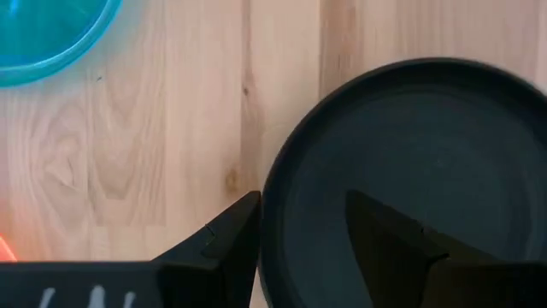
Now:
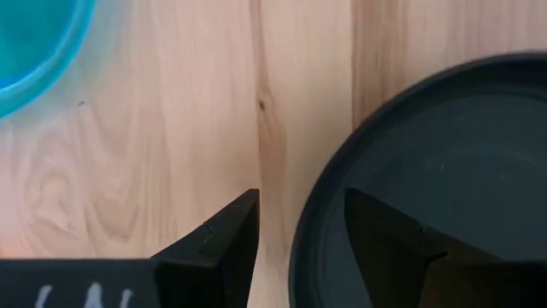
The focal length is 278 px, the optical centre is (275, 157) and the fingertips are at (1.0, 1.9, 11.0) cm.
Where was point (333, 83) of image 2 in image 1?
[304, 76]
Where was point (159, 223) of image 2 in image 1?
[151, 185]
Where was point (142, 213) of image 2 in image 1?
[137, 176]
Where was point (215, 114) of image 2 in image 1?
[208, 96]
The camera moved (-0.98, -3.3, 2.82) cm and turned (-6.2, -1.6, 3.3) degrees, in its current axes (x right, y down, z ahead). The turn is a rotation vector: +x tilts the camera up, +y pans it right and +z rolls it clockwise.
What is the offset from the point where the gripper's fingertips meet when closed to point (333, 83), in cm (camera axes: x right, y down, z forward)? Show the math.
Match in image 1: (304, 76)
Lens distortion: small
With the camera's turn undone = (304, 76) rotated by (6.2, 1.6, -3.3) degrees = (307, 40)
Shift in y = 40 - 83 = -43 px
Pixels from centre = 40 - 157 = -117 px
Depth = (focal length * move down - pixels from centre * move ahead) / shift = (278 * (-3.3) - (-117) * 2.82) / (-43) = (-917.4 - (-329.94)) / (-43) = -587.46 / (-43) = 13.7 cm
Right of the camera = (x - centre x) * depth / focal length = (333 - 275) * 13.7 / 278 = 2.9 cm
Down from the camera = (y - centre y) * depth / focal length = (83 - 157) * 13.7 / 278 = -3.6 cm
From the fingertips = (right, down, depth) - fingertips = (2.9, -3.6, 13.7) - (1.0, 1.9, 11.0) = (1.9, -5.5, 2.7) cm
Would closing now pinch that exact spot? no
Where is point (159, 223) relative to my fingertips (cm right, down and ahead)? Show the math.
Match in image 1: (151, 185)
Lens distortion: small
With the camera's turn undone = (151, 185) rotated by (6.2, 1.6, -3.3) degrees = (162, 161)
Shift in y = 161 - 223 = -62 px
Pixels from centre = 161 - 157 = 4 px
Depth = (focal length * move down - pixels from centre * move ahead) / shift = (278 * (-3.3) - 4 * 2.82) / (-62) = (-917.4 - 11.28) / (-62) = -928.68 / (-62) = 15.0 cm
Right of the camera = (x - centre x) * depth / focal length = (159 - 275) * 15.0 / 278 = -6.3 cm
Down from the camera = (y - centre y) * depth / focal length = (223 - 157) * 15.0 / 278 = 3.6 cm
From the fingertips = (right, down, depth) - fingertips = (-6.3, 3.6, 15.0) - (1.0, 1.9, 11.0) = (-7.3, 1.7, 4.0) cm
Would closing now pinch that exact spot? no
